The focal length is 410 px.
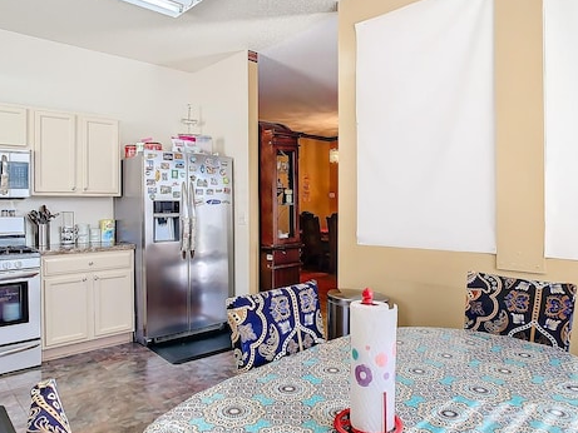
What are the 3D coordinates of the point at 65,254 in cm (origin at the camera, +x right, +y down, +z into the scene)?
(-193, 33, 365)

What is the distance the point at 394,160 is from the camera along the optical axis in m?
2.83

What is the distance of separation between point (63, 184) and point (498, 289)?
373 cm

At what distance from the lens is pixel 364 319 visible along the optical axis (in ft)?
3.17

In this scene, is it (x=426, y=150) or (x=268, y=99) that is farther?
(x=268, y=99)

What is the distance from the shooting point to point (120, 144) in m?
4.51

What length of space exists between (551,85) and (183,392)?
2998 mm

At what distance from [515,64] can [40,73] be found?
4106mm

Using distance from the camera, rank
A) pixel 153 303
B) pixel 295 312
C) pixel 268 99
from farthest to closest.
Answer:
1. pixel 268 99
2. pixel 153 303
3. pixel 295 312

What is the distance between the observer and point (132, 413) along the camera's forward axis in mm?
2660

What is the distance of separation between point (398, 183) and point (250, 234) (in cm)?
201

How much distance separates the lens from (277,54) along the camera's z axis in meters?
4.36

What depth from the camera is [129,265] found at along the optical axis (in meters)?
4.04

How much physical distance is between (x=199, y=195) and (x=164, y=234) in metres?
0.52

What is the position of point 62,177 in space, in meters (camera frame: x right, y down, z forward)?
(-2.10, -0.37, 3.89)

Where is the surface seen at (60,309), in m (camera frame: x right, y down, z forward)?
(-1.96, 0.80, 3.63)

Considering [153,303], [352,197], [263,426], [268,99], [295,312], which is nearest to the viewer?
[263,426]

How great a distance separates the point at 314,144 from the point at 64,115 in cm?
578

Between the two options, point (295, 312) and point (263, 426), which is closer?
point (263, 426)

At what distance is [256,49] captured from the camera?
4245 mm

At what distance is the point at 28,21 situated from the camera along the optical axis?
363 centimetres

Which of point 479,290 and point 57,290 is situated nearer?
point 479,290

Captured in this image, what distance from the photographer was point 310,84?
210 inches
